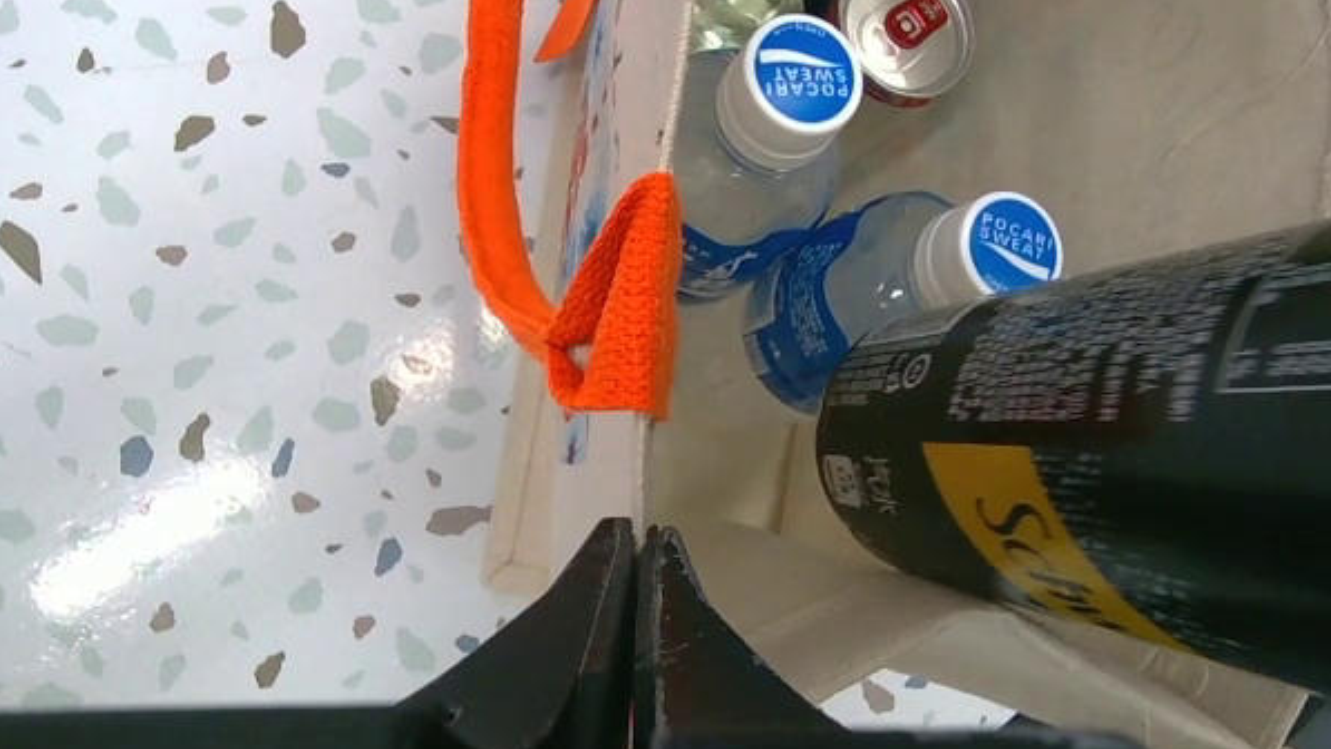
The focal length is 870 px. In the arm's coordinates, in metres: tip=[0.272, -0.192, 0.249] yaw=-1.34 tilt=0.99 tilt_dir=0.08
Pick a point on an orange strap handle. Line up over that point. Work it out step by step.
Orange strap handle: pixel (616, 310)
Where the gripper would land: (537, 518)
Offset right in the image: about -0.007 m, ignoring height (the point only appears right of the landing spot because of the viewpoint)
Offset up in the image: about 0.036 m
Image right, in the arm's axes = (cos(yaw), sin(yaw)) = (cos(-1.34), sin(-1.34)) = (0.229, -0.973)
Image up, in the arm's axes = (-sin(yaw), cos(yaw)) = (0.973, 0.229)
Move = offset right * image right + offset up * image up = -0.007 * (0.229, -0.973) + 0.036 * (0.973, 0.229) = (0.033, 0.015) m
Target = tip + move = (0.272, -0.192) + (0.033, 0.015) = (0.305, -0.177) m
Length of the move = sqrt(0.033^2 + 0.015^2) = 0.036 m
Lined up already (within 0.02 m)? 0.036 >= 0.02, so no
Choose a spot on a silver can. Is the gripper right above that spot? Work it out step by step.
Silver can: pixel (904, 14)
Where the gripper would land: (537, 518)
Offset right in the image: about 0.110 m
Offset up in the image: about 0.172 m
Image right, in the arm's axes = (cos(yaw), sin(yaw)) = (cos(-1.34), sin(-1.34)) = (0.229, -0.973)
Image up, in the arm's axes = (-sin(yaw), cos(yaw)) = (0.973, 0.229)
Move = offset right * image right + offset up * image up = 0.110 * (0.229, -0.973) + 0.172 * (0.973, 0.229) = (0.193, -0.068) m
Target = tip + move = (0.272, -0.192) + (0.193, -0.068) = (0.465, -0.260) m
Length of the move = sqrt(0.193^2 + (-0.068)^2) = 0.205 m
Lined up (within 0.02 m)? 0.205 >= 0.02, so no
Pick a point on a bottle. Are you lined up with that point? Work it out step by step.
Bottle: pixel (770, 103)
Where the gripper would land: (537, 518)
Offset right in the image: about 0.035 m
Offset up in the image: about 0.096 m
Image right, in the arm's axes = (cos(yaw), sin(yaw)) = (cos(-1.34), sin(-1.34)) = (0.229, -0.973)
Image up, in the arm's axes = (-sin(yaw), cos(yaw)) = (0.973, 0.229)
Move = offset right * image right + offset up * image up = 0.035 * (0.229, -0.973) + 0.096 * (0.973, 0.229) = (0.101, -0.012) m
Target = tip + move = (0.272, -0.192) + (0.101, -0.012) = (0.373, -0.204) m
Length of the move = sqrt(0.101^2 + (-0.012)^2) = 0.102 m
Lined up (within 0.02 m)? 0.102 >= 0.02, so no
